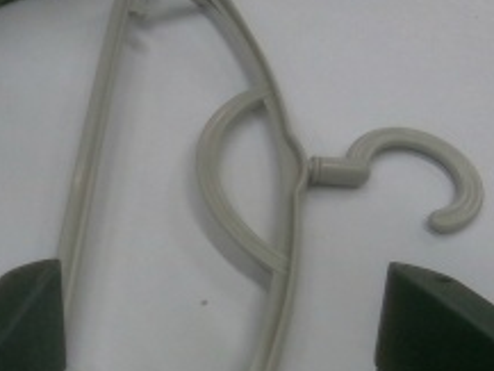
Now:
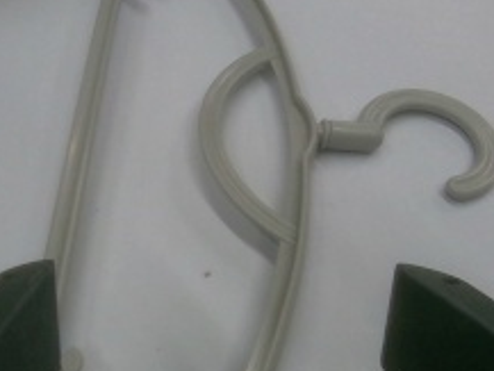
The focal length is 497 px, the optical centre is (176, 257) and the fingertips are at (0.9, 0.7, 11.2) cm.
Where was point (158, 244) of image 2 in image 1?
[157, 274]
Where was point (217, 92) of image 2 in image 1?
[214, 128]
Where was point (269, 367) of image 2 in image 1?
out of view
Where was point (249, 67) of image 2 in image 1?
[243, 105]
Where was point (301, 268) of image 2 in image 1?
[293, 296]
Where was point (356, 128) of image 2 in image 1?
[344, 164]
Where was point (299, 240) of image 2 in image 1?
[291, 269]
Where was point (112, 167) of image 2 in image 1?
[114, 199]
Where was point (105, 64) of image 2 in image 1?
[107, 101]
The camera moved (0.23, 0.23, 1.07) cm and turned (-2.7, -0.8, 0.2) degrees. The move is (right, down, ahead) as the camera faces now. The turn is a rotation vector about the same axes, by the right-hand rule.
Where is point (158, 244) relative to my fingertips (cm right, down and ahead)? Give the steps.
In image 1: (157, 274)
Lens distortion: small
With the camera's turn undone = (157, 274) rotated by (2.7, 0.8, -0.2) degrees = (164, 251)
Parallax in y = 251 - 244 = 7 px, too small to triangulate
Depth ≈ 19.9 cm
Right of the camera = (x - centre x) × depth / focal length = (158 - 176) × 19.9 / 497 = -0.7 cm
Down from the camera = (y - centre y) × depth / focal length = (244 - 257) × 19.9 / 497 = -0.5 cm
Offset = (right, down, depth) - fingertips = (-0.7, -0.5, 19.9) - (0.9, 0.7, 11.2) = (-1.6, -1.2, 8.7) cm
Between the fingers? no
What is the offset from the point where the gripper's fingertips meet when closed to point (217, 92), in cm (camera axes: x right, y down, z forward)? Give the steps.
In image 1: (214, 128)
Lens distortion: small, but the point shifts too little to triangulate reliably
Depth ≈ 23.5 cm
Right of the camera = (x - centre x) × depth / focal length = (217 - 176) × 23.5 / 497 = 1.9 cm
Down from the camera = (y - centre y) × depth / focal length = (92 - 257) × 23.5 / 497 = -7.8 cm
Offset = (right, down, depth) - fingertips = (1.9, -7.8, 23.5) - (0.9, 0.7, 11.2) = (1.0, -8.5, 12.3) cm
Between the fingers? no
